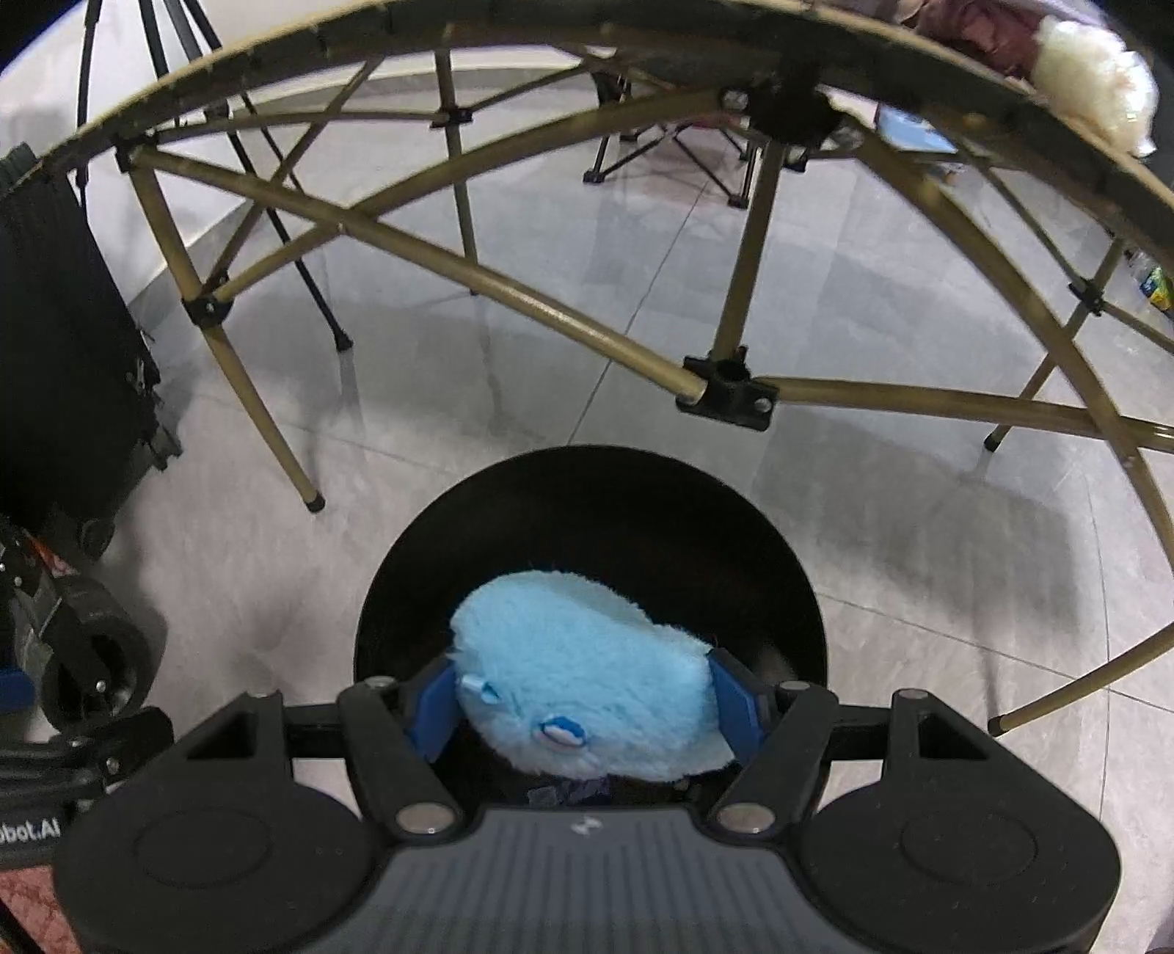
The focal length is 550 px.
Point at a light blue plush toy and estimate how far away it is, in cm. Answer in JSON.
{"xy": [580, 698], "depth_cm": 11.6}
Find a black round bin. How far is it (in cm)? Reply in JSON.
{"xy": [588, 514], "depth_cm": 32.9}
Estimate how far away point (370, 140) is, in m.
1.241
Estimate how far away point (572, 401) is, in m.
0.670
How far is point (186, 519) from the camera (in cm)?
58.7
